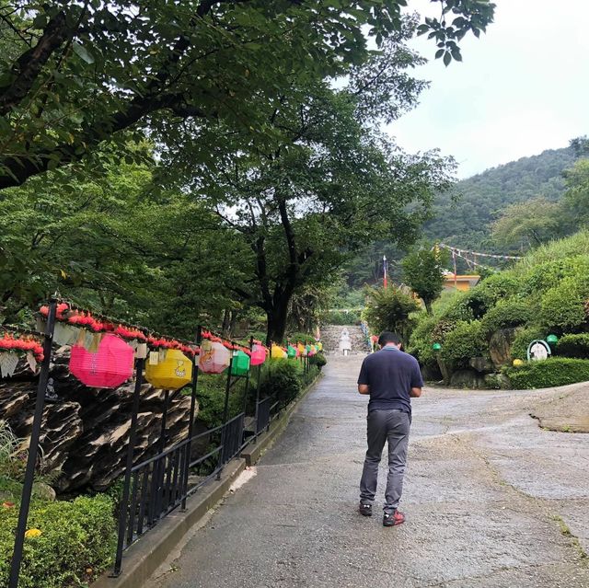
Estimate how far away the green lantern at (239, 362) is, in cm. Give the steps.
Edges: (240, 350), (240, 376)
Actual size ≈ 37.7 cm
Size in pixels = 376 - 350 = 26 px
Focal length ≈ 490 px
Distance from the camera = focal length · actual size / size in pixels = 490 · 37.7 / 26 = 710.5 cm
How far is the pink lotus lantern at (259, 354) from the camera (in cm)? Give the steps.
Edges: (258, 343), (258, 365)
Actual size ≈ 36.8 cm
Size in pixels = 365 - 343 = 22 px
Distance from the camera = focal length · actual size / size in pixels = 490 · 36.8 / 22 = 819.6 cm
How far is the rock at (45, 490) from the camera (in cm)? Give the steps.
Edges: (32, 492), (55, 492)
Actual size ≈ 21.3 cm
Size in pixels = 55 - 32 = 23 px
Distance from the camera = focal length · actual size / size in pixels = 490 · 21.3 / 23 = 453.8 cm
